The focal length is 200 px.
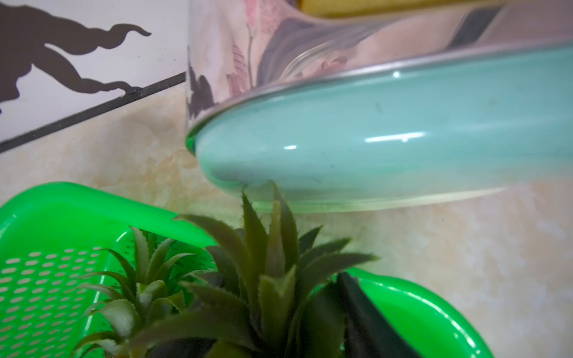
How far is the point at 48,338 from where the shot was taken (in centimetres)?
19.8

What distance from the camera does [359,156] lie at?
6.4cm

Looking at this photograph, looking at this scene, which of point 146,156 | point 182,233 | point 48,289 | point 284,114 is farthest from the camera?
point 146,156

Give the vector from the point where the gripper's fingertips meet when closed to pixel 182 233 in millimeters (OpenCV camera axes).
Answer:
(-69, -10, 46)

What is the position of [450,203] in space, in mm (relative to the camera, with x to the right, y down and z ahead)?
(185, 32, 216)

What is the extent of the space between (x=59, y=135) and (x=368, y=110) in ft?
1.346

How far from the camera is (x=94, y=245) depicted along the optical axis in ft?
0.726

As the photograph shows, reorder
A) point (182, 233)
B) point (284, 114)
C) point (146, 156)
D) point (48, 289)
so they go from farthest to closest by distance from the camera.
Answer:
1. point (146, 156)
2. point (48, 289)
3. point (182, 233)
4. point (284, 114)

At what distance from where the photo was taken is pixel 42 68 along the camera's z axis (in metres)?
0.247

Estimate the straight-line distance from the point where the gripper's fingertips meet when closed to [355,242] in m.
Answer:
0.147

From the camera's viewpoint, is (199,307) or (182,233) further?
(182,233)

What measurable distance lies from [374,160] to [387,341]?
0.165ft

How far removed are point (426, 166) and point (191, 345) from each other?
91 millimetres

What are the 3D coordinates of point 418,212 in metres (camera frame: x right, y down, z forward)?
(0.151, 0.041, 0.217)

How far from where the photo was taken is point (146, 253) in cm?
17.7

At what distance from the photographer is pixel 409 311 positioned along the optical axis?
0.123m

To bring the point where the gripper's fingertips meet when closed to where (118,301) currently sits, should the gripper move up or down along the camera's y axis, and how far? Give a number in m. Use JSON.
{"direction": "down", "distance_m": 0.042}

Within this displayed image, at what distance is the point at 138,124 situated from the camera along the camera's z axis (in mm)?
273

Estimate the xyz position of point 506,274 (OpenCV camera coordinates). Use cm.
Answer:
(22.8, 9.6, 20.2)

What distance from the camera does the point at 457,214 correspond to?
21.4 centimetres

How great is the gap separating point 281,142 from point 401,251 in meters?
0.214

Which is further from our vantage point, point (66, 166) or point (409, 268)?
point (66, 166)

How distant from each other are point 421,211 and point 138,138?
35.6 centimetres

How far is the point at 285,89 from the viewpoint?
2.33 inches

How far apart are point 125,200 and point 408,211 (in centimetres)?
26.6

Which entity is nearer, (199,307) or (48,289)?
(199,307)

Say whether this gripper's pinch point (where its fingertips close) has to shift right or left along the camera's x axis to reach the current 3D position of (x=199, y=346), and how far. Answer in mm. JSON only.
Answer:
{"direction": "left", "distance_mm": 26}
